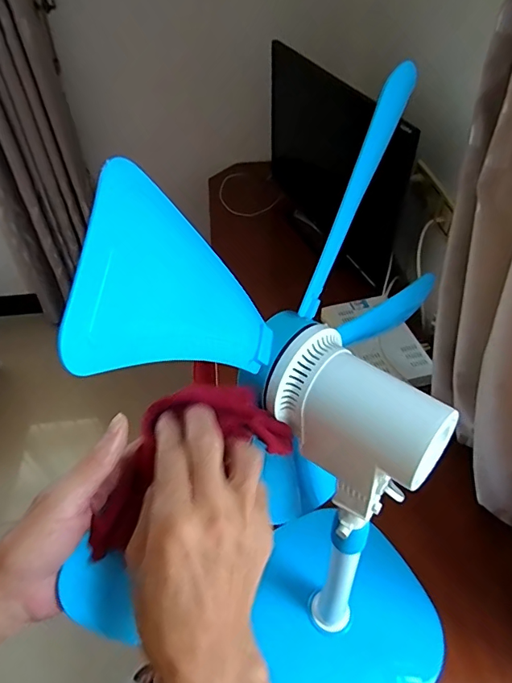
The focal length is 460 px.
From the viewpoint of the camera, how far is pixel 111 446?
310mm

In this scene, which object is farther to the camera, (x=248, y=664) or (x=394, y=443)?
(x=394, y=443)

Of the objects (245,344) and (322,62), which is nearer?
(245,344)

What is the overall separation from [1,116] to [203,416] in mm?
1727

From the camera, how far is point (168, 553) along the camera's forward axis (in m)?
0.269

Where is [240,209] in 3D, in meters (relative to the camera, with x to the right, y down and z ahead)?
(-0.053, -0.447, 1.567)

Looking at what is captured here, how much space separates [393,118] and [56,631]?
1509 millimetres

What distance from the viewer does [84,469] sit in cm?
30.3

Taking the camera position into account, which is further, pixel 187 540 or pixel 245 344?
pixel 245 344

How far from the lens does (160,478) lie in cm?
29.4

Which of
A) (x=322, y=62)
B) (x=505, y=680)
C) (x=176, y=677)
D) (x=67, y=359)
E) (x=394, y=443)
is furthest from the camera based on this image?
(x=322, y=62)

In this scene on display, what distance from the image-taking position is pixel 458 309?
79.8 centimetres

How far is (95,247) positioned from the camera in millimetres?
200

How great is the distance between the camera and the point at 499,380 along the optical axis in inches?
27.52

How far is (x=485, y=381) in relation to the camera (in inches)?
28.18

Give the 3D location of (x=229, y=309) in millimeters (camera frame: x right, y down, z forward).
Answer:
(-18, -22, 323)

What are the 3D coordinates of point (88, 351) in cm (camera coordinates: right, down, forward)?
(-7.4, 0.4, 20.5)

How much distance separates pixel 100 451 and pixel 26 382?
84.64 inches

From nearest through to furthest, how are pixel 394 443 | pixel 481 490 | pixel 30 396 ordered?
pixel 394 443 < pixel 481 490 < pixel 30 396

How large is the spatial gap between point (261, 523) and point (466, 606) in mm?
624

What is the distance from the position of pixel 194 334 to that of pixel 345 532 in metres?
0.292

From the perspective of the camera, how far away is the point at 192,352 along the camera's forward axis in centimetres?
28.4

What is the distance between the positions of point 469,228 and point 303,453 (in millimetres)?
523
